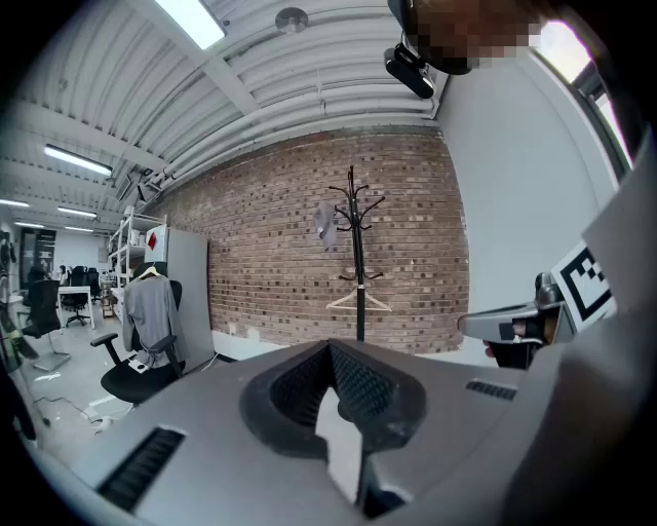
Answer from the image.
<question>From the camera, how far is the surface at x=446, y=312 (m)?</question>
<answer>1.14 meters</answer>
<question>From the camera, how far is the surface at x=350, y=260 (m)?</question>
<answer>1.33 meters</answer>
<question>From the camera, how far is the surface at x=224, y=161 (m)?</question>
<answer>1.73 meters</answer>
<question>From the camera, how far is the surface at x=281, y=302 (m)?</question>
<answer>1.43 meters</answer>
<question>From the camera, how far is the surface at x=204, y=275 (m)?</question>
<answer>1.55 meters</answer>
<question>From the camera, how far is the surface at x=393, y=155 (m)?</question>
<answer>1.30 meters</answer>
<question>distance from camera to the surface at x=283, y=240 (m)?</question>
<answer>1.46 meters</answer>
